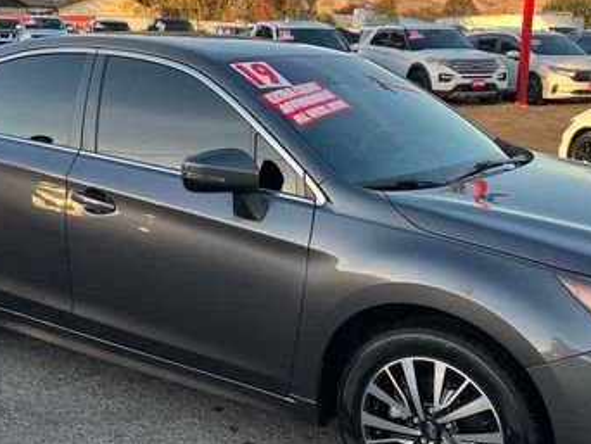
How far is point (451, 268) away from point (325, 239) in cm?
49

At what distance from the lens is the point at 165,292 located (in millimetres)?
3480

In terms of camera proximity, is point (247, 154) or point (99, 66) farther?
point (99, 66)

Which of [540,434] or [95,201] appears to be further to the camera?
[95,201]

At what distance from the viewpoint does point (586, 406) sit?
2.62 metres

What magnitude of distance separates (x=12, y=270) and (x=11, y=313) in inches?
8.8

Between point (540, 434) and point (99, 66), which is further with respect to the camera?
point (99, 66)

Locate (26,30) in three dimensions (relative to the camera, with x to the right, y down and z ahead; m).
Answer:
(-10.67, -7.62, 34.47)

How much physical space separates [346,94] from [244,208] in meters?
0.85

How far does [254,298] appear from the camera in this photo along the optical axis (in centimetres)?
324

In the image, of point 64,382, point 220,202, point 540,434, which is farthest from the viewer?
point 64,382

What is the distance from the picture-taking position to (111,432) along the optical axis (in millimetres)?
3640

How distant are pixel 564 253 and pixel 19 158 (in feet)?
8.07

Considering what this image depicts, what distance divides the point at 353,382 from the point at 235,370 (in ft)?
1.70

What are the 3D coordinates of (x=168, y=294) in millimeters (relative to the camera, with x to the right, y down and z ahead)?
(-510, 292, 3470)

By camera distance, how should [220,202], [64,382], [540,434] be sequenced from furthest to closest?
[64,382] → [220,202] → [540,434]

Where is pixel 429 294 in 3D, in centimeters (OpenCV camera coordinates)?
(44, 24, 284)

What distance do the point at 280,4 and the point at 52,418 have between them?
52.5 meters

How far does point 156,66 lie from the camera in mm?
3720

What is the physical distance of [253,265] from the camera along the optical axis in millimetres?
3236

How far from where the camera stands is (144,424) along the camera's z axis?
3724 millimetres

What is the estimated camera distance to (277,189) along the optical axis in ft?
10.7

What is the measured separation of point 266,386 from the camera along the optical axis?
10.8ft
